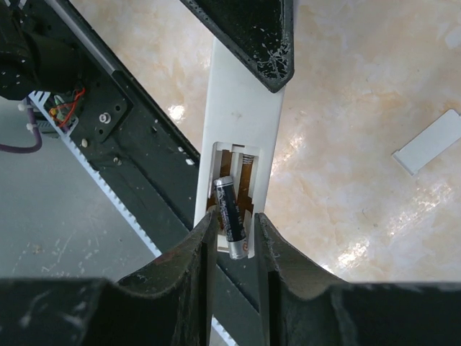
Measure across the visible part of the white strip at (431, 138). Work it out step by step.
Physical span ~ 2.3 cm
Endpoints: (425, 130), (442, 151)
Apparent span = sqrt((442 - 425)**2 + (151 - 130)**2) = 27 px
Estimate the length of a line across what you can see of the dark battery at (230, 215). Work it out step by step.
Physical span ~ 4.3 cm
Endpoints: (221, 177), (241, 258)
Apparent span = sqrt((241 - 221)**2 + (258 - 177)**2) = 83 px
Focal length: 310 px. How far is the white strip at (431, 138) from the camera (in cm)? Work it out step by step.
Distance from the camera = focal length * physical span / apparent span = 310 * 2.3 / 27 = 26.4 cm
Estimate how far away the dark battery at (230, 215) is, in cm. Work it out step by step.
Distance from the camera = focal length * physical span / apparent span = 310 * 4.3 / 83 = 16.1 cm
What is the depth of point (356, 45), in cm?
28.1
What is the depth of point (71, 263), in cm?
45.2
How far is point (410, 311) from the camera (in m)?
0.032
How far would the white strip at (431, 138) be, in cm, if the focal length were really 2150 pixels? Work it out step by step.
Distance from the camera = focal length * physical span / apparent span = 2150 * 2.3 / 27 = 183.1 cm
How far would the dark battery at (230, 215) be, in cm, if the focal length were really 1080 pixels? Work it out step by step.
Distance from the camera = focal length * physical span / apparent span = 1080 * 4.3 / 83 = 56.0 cm
